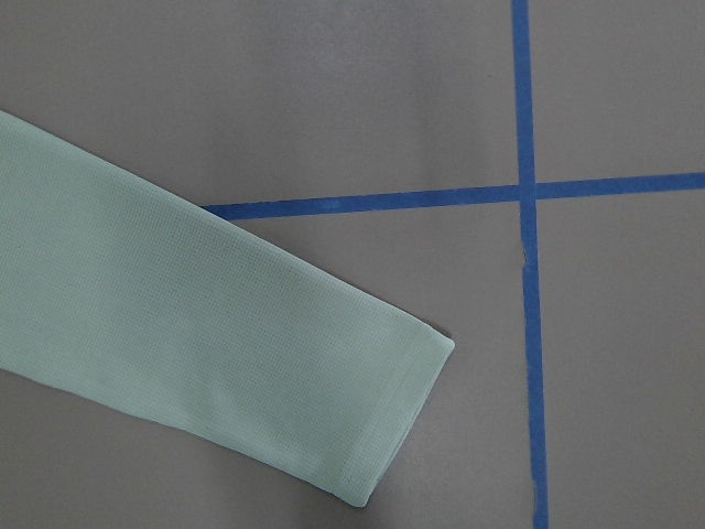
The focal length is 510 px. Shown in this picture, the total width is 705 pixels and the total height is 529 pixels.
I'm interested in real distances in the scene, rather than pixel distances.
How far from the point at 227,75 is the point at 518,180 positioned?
19.1 cm

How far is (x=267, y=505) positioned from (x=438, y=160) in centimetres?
24.7

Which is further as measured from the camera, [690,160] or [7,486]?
[7,486]

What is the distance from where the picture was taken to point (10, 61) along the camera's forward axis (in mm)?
315

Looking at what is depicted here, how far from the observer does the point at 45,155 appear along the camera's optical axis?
1.046 ft

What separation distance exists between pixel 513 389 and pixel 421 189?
0.140 meters

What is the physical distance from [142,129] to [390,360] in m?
0.212

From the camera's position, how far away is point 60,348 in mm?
327

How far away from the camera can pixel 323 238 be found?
0.320 metres

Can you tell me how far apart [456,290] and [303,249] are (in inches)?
3.93

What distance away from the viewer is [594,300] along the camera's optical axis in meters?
0.319

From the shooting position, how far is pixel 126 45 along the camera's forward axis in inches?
12.35

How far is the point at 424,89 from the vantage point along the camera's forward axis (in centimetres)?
31.2

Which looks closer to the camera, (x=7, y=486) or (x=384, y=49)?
(x=384, y=49)

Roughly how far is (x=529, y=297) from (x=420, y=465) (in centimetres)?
12.9

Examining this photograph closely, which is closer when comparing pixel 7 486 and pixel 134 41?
pixel 134 41

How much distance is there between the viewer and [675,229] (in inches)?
12.41

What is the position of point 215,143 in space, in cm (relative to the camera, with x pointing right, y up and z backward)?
(-8.6, 7.4, -31.7)

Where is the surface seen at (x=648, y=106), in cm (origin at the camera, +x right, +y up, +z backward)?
(18.0, 9.6, -31.0)

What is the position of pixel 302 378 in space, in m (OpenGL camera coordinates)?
(-0.033, -0.074, -0.325)

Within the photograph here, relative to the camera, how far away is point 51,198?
0.320 meters
